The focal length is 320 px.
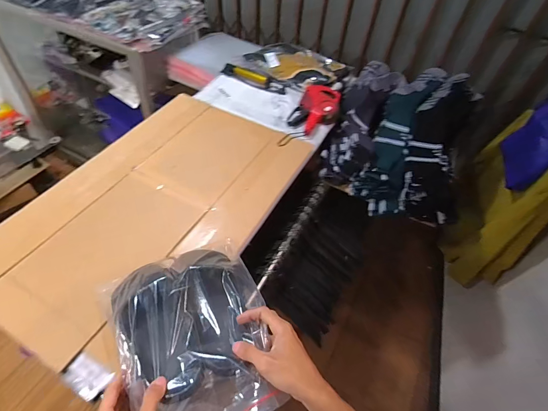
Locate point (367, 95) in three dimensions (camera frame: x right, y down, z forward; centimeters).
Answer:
(31.3, -37.0, 107.2)

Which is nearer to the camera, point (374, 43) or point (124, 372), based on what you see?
point (124, 372)

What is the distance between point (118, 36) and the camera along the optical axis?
1.106m

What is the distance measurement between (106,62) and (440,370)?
6.803 ft

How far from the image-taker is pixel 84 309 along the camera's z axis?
60.1 centimetres

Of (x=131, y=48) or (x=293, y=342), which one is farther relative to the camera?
(x=131, y=48)

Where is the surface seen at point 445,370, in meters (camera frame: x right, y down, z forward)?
(0.753, 0.727, 1.411)

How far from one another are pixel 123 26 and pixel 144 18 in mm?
81

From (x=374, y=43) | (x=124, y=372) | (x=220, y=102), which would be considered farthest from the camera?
(x=374, y=43)

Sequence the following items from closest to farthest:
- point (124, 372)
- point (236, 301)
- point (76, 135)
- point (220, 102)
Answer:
point (124, 372) → point (236, 301) → point (220, 102) → point (76, 135)

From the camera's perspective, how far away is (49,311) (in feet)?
1.932

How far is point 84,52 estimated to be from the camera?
1.425m

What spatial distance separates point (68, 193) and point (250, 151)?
0.475 metres

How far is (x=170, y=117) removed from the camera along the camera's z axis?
0.962m

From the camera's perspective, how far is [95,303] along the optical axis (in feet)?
2.004

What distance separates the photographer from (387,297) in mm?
1629

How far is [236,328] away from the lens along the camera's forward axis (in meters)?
0.493

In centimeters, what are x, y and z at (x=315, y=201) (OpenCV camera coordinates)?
(13.0, -1.4, 101.5)

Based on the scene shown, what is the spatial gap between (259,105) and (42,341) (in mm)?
856

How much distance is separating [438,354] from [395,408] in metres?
0.306

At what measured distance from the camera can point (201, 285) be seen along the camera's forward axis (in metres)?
0.529

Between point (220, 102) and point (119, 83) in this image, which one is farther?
point (119, 83)

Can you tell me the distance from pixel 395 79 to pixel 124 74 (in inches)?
41.76
